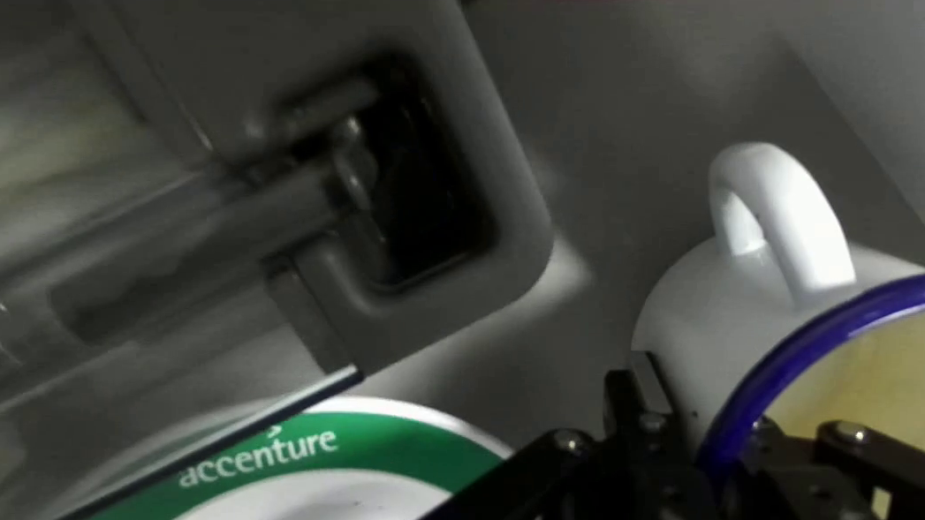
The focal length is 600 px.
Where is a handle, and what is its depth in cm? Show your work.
Pixel: (803, 223)
Edge pixels: (753, 142), (798, 299)
Span in pixels = sqrt((798 - 753)^2 + (299 - 142)^2) = 163 px
True span ≈ 3.5 cm
Depth = focal length * true span / span in pixels = 600 * 3.5 / 163 = 12.9 cm
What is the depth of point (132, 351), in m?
0.11
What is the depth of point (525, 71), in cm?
17.2
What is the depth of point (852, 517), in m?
0.09
